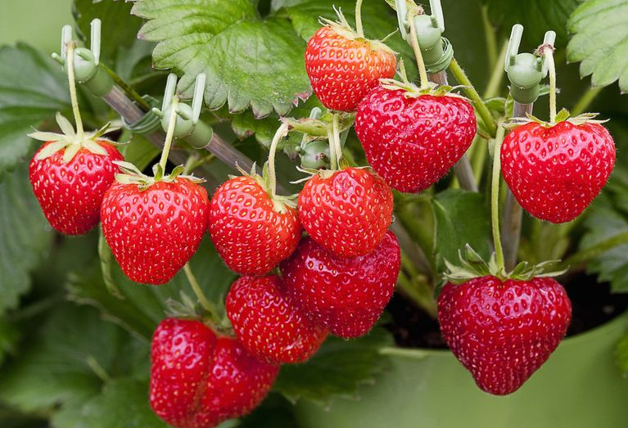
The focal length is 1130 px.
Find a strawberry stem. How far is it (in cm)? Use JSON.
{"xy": [497, 200], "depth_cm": 32.2}
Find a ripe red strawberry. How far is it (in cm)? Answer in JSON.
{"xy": [503, 327], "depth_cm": 32.7}
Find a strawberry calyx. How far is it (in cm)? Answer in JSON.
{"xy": [494, 270], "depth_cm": 33.8}
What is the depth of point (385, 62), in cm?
30.0
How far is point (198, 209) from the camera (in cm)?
30.6
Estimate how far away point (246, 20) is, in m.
0.37
